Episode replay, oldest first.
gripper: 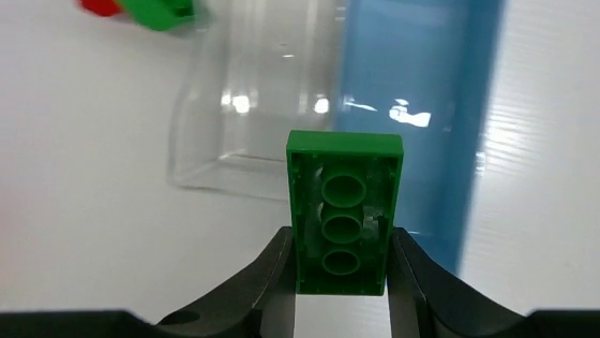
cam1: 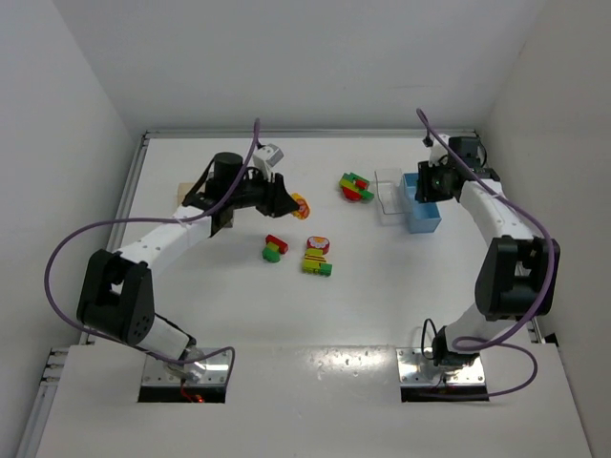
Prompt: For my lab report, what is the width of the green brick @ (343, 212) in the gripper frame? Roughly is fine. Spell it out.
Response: Three centimetres.

